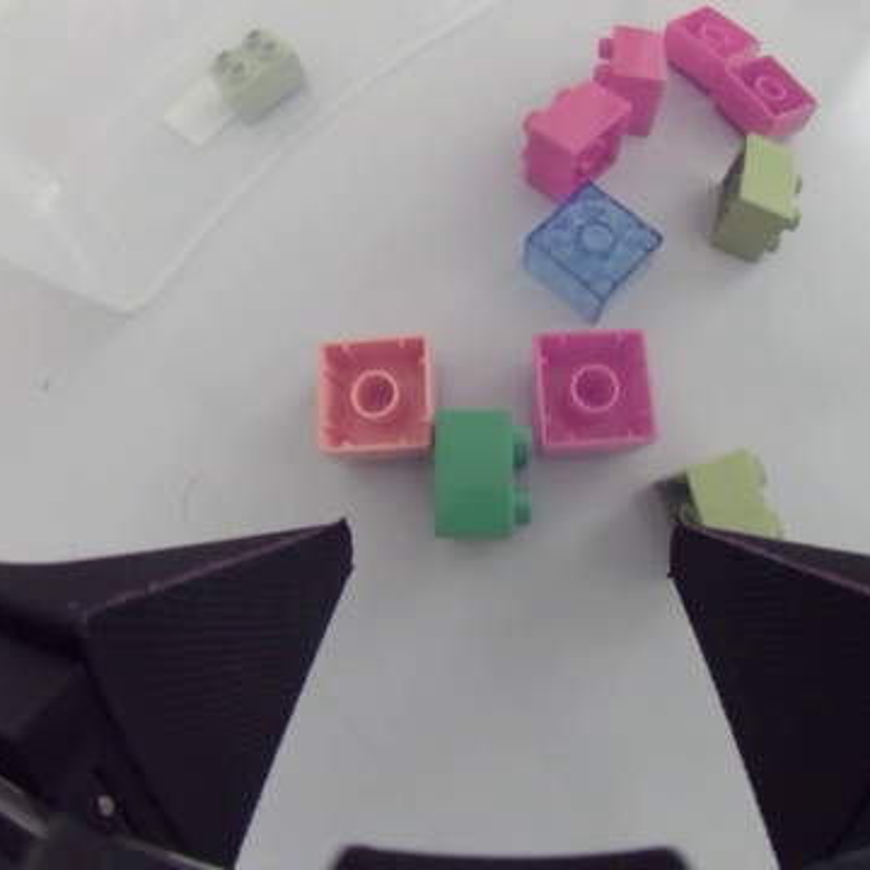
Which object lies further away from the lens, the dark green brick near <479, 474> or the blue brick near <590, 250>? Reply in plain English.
The blue brick is further away.
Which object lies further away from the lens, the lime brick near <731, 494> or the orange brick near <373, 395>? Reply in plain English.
The orange brick is further away.
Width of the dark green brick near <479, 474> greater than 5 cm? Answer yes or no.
no
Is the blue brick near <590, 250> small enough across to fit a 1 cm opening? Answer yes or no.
no
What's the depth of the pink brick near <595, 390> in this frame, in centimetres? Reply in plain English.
Its depth is about 15.1 cm.
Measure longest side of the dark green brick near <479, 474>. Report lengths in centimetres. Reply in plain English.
Around 3.1 cm, longest side.
